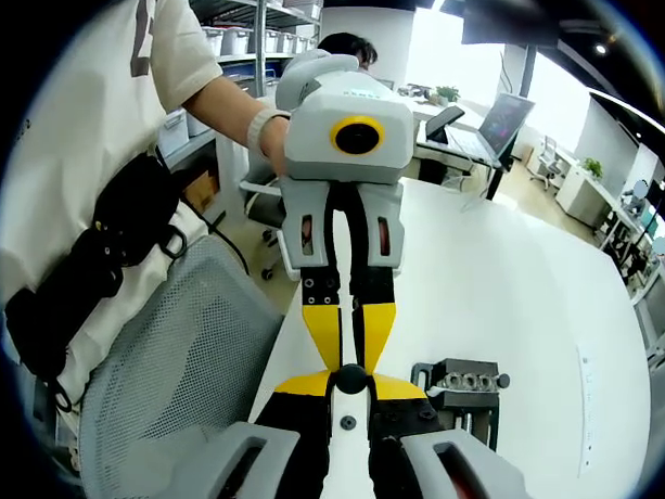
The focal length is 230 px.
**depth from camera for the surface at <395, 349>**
Approx. 277 mm.

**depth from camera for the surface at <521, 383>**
Approx. 214 mm.

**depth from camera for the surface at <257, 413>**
Approx. 215 mm.

